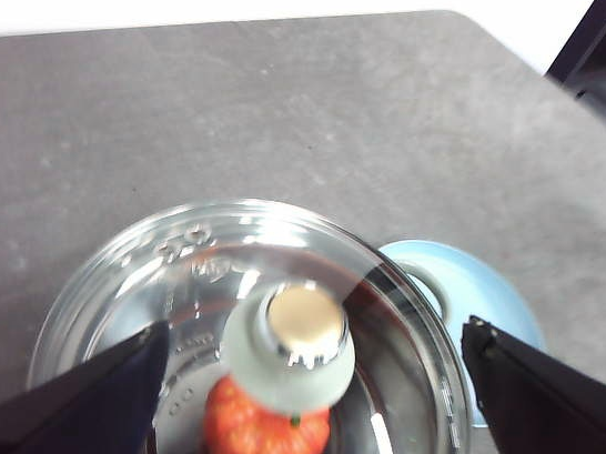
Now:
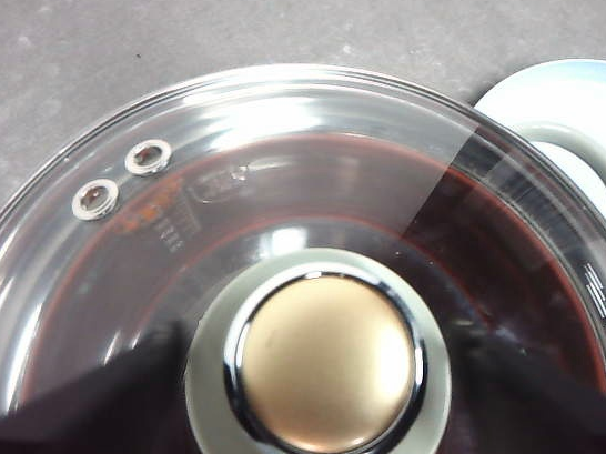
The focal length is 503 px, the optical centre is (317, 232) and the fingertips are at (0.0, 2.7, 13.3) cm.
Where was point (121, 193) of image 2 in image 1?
[180, 251]
